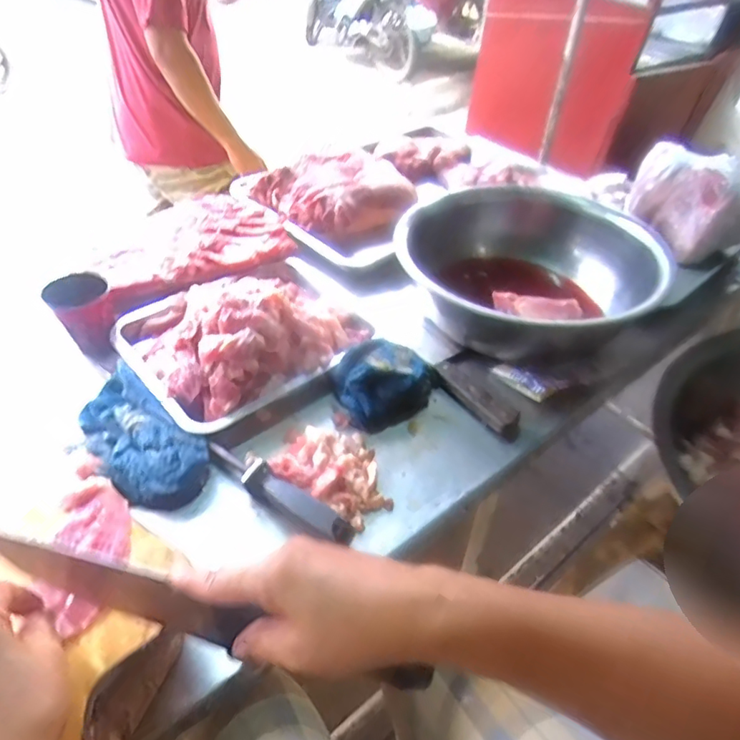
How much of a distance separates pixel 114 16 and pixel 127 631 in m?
1.350

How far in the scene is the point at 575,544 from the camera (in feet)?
4.570

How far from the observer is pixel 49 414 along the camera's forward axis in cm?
76.0

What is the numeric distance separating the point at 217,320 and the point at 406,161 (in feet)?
2.510

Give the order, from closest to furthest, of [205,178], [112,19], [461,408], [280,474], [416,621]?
[416,621] < [280,474] < [461,408] < [112,19] < [205,178]

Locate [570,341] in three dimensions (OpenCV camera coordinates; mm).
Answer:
(255, -36, 692)

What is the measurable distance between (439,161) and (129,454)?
0.935 meters

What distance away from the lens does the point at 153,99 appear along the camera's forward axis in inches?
51.09

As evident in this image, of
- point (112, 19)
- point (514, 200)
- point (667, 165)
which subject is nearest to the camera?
point (514, 200)

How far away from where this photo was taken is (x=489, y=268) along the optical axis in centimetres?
90.8

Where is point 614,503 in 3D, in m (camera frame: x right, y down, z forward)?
(0.590, 0.322, 1.316)

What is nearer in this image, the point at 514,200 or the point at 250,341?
the point at 250,341

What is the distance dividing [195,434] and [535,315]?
1.545 ft

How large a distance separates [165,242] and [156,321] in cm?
17.6

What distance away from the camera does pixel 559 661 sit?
29.3 centimetres

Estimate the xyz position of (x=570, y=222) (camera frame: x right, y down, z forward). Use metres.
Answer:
(0.330, -0.242, 0.896)

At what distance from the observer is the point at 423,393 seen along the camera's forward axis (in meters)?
0.707

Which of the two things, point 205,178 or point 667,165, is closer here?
point 667,165

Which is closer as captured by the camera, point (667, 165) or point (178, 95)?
point (667, 165)

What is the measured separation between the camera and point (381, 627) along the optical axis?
28.5 cm

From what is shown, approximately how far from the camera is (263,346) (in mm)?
645

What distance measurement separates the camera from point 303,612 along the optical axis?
0.292 meters

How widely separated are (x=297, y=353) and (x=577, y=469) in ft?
3.584
